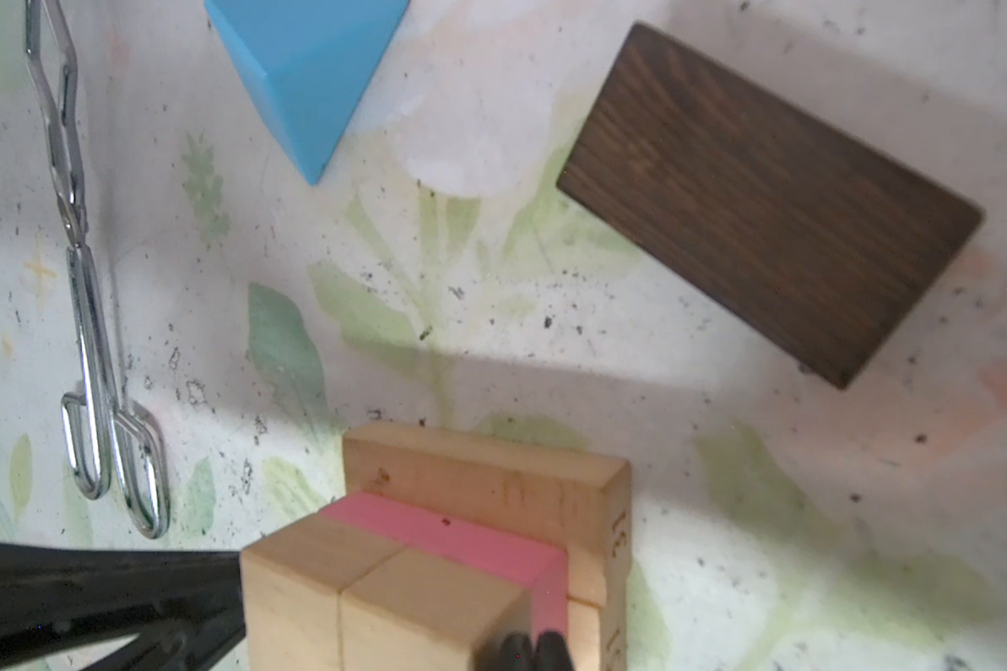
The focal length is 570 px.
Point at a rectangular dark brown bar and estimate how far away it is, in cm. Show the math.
Position in the image: (781, 214)
Opposite edges: (587, 119), (916, 301)
Apparent size = sqrt((916 - 587)^2 + (301 - 119)^2) = 376 px
Actual size ≈ 5.9 cm
Distance = focal length * actual size / apparent size = 570 * 5.9 / 376 = 8.9 cm
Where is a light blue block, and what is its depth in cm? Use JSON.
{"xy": [308, 18], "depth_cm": 12.9}
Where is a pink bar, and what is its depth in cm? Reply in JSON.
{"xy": [517, 559], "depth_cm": 11.3}
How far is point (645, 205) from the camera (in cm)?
9.9
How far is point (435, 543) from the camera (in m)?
0.119
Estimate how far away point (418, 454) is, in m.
0.135
